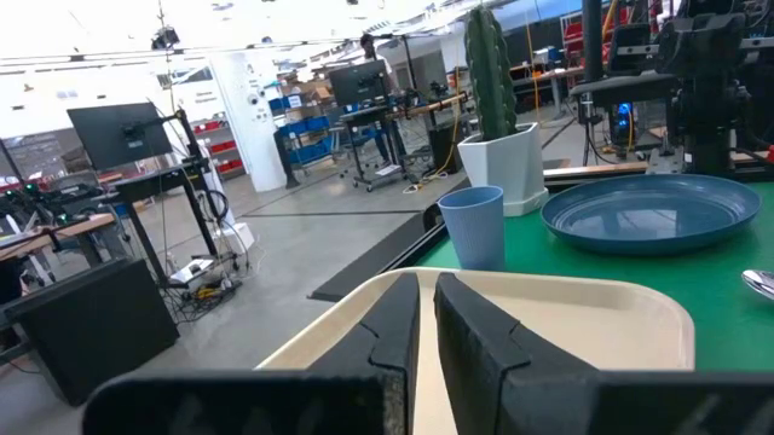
Q1. Does moving the spoon at (751, 277) to the image centre require increasing its x-coordinate?
A1. No.

Q2. If you cut the picture in two and binned the half without the part of the tray at (611, 320), which half, left or right, did you bin?
A2. Left.

